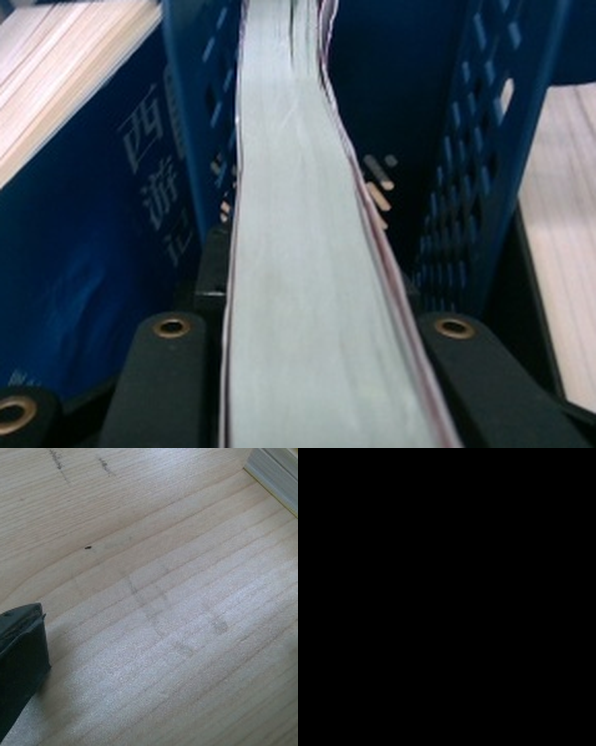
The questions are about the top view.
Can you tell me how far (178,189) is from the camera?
7.49 inches

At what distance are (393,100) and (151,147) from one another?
0.114m

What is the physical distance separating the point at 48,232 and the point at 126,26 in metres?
0.071

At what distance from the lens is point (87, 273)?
0.138m

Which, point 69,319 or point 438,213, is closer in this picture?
point 69,319

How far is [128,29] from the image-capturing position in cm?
13.7

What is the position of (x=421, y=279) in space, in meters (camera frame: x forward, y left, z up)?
(0.250, -0.065, -0.030)

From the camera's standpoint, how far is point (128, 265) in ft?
0.536

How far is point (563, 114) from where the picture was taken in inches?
5.87

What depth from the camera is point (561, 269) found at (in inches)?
4.51

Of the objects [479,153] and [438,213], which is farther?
[438,213]

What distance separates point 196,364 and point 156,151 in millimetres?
118

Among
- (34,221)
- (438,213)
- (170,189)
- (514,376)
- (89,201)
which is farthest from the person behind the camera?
(438,213)

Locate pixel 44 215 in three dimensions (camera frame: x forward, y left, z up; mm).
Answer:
(112, 68, 2)

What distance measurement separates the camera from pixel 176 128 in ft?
0.572

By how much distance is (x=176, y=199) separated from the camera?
0.191 m

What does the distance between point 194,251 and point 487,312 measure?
5.52 inches

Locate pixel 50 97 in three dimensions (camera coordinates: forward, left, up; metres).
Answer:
(0.118, 0.069, 0.035)

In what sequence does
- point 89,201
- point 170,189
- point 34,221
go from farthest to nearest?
1. point 170,189
2. point 89,201
3. point 34,221

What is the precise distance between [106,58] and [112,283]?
76mm

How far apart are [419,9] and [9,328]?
7.04 inches

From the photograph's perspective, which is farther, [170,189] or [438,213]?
[438,213]

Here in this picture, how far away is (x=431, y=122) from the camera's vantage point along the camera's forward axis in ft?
0.720
